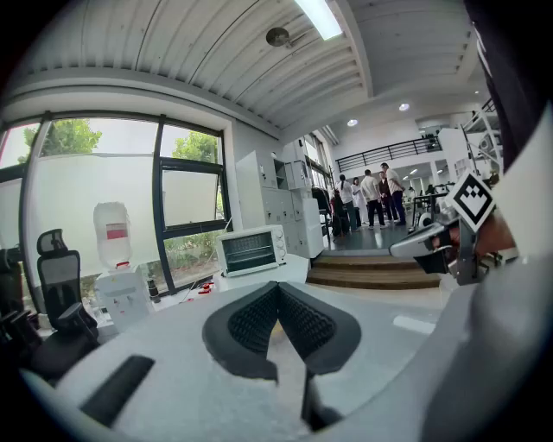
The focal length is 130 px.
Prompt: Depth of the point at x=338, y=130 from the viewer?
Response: I'd say 19.2 ft.

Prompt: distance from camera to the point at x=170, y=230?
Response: 4.0 ft from the camera.

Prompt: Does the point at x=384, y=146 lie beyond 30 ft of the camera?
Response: No.

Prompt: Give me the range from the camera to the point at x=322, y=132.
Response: That's 18.7 ft.

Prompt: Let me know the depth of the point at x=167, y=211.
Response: Roughly 4.3 ft from the viewpoint.

